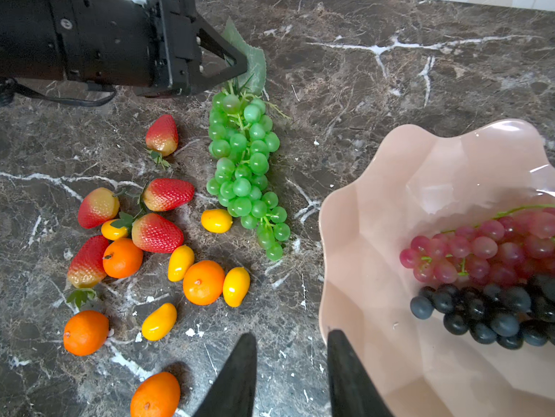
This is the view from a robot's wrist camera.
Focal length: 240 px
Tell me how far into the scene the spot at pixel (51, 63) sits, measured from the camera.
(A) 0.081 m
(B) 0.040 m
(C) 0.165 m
C
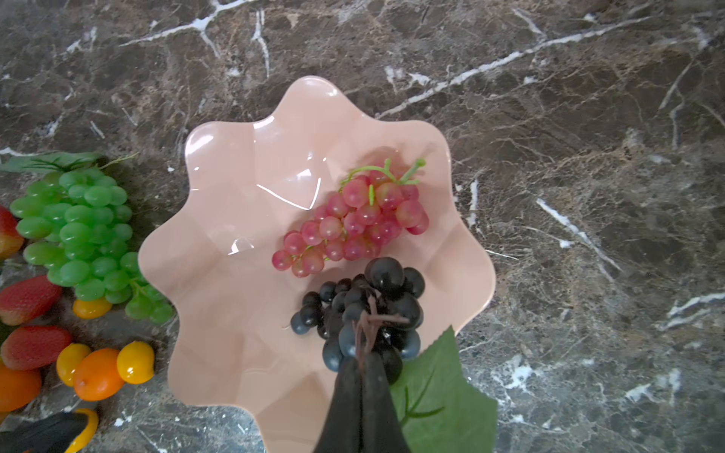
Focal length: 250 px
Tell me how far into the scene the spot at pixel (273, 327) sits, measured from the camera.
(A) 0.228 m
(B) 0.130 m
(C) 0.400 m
A
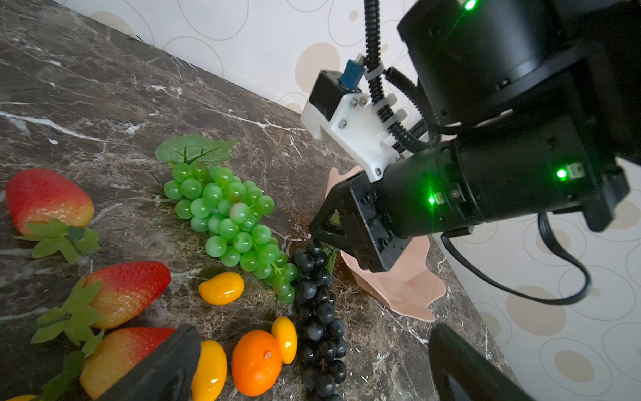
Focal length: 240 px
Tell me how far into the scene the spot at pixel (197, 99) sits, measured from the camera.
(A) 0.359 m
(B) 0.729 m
A
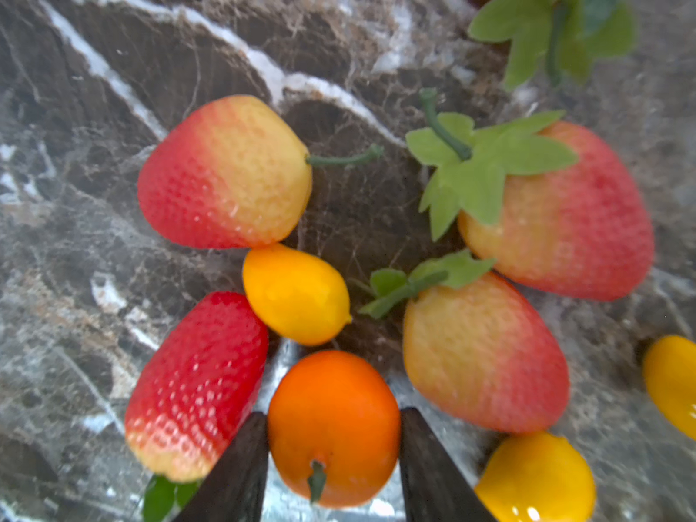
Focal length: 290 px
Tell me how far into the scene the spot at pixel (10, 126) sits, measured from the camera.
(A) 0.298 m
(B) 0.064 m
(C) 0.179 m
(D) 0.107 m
D
